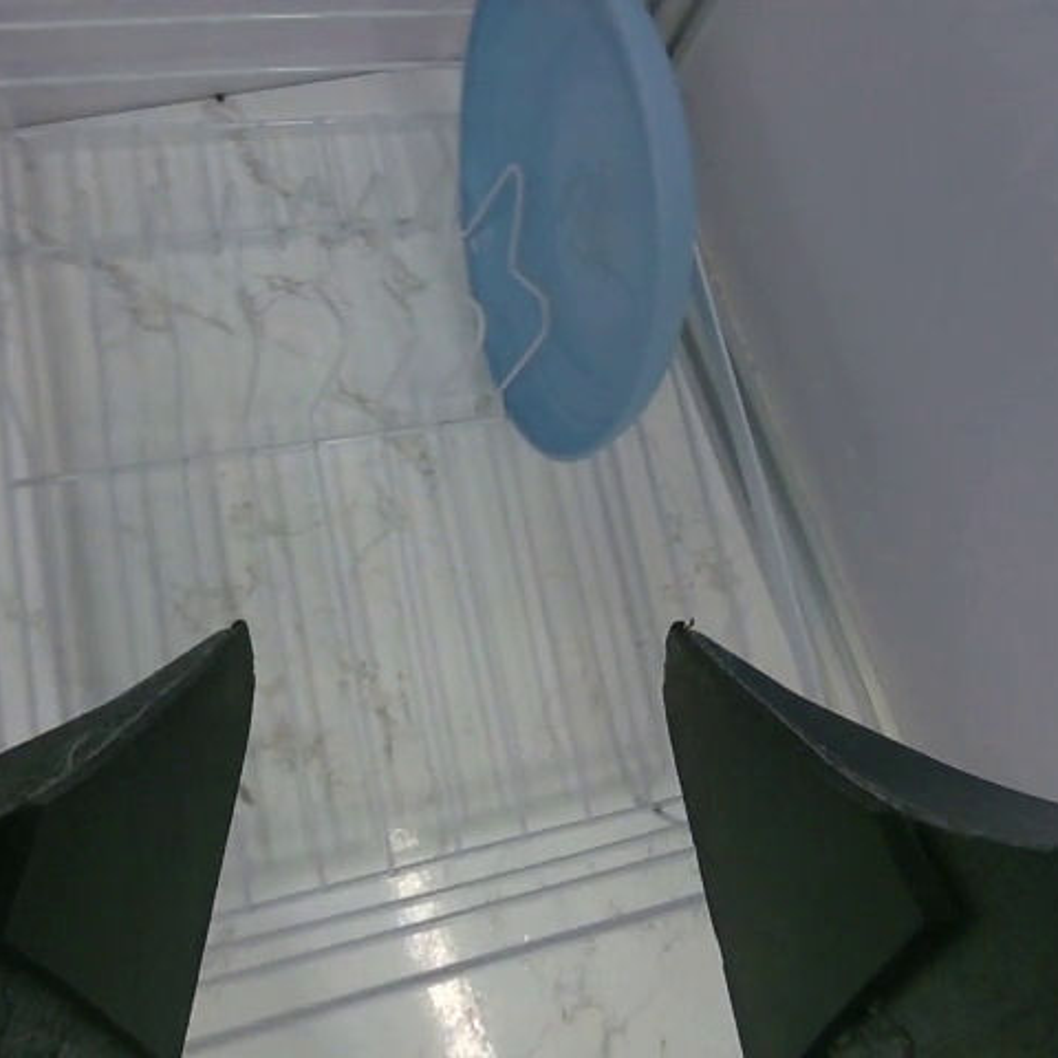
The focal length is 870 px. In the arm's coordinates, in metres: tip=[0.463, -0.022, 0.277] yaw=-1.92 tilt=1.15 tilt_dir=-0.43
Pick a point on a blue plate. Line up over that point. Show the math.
Blue plate: at (571, 104)
Where the gripper would land: (363, 727)
Offset right in the picture ≈ 0.063 m
Offset up in the picture ≈ 0.219 m
Picture right, in the arm's axes = (cos(yaw), sin(yaw)) = (cos(-1.92), sin(-1.92)) = (-0.342, -0.940)
Picture up, in the arm's axes = (-sin(yaw), cos(yaw)) = (0.940, -0.342)
Move = offset right × picture right + offset up × picture up = 0.063 × (-0.342, -0.940) + 0.219 × (0.940, -0.342) = (0.184, -0.134) m
Target = tip + move = (0.463, -0.022) + (0.184, -0.134) = (0.647, -0.156) m
Distance to move = √(0.184² + (-0.134)²) = 0.228 m
Lined up before moving (within 0.02 m)? 0.228 ≥ 0.02, so no
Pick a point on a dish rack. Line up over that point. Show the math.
Dish rack: at (186, 397)
Where the gripper would land: (363, 727)
Offset right in the picture ≈ -0.088 m
Offset up in the picture ≈ 0.154 m
Picture right, in the arm's axes = (cos(yaw), sin(yaw)) = (cos(-1.92), sin(-1.92)) = (-0.342, -0.940)
Picture up, in the arm's axes = (-sin(yaw), cos(yaw)) = (0.940, -0.342)
Move = offset right × picture right + offset up × picture up = -0.088 × (-0.342, -0.940) + 0.154 × (0.940, -0.342) = (0.175, 0.030) m
Target = tip + move = (0.463, -0.022) + (0.175, 0.030) = (0.638, 0.008) m
Distance to move = √(0.175² + 0.030²) = 0.178 m
Lined up before moving (within 0.02 m)? 0.178 ≥ 0.02, so no
